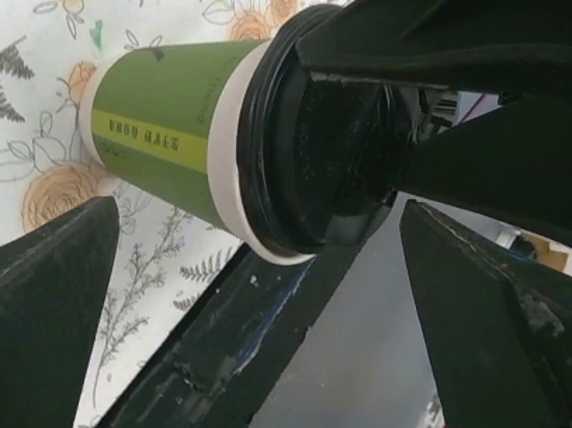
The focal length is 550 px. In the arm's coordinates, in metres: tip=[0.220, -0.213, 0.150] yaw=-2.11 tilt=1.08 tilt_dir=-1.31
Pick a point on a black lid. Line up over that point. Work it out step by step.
Black lid: at (323, 143)
Spot straight below the gripper: (9, 149)
Error right in the image: about 0.041 m
Error up in the image: about 0.012 m
Image right, in the arm's axes = (cos(yaw), sin(yaw)) = (cos(-2.11), sin(-2.11)) = (-0.513, -0.858)
Image up, in the arm's axes = (-sin(yaw), cos(yaw)) = (0.858, -0.513)
Move = error right * image right + error up * image up = 0.041 * (-0.513, -0.858) + 0.012 * (0.858, -0.513) = (-0.011, -0.041) m
Target = tip + move = (0.220, -0.213) + (-0.011, -0.041) = (0.209, -0.254) m
Length of the move = sqrt((-0.011)^2 + (-0.041)^2) = 0.042 m
Already lined up (within 0.02 m)? 0.042 >= 0.02, so no
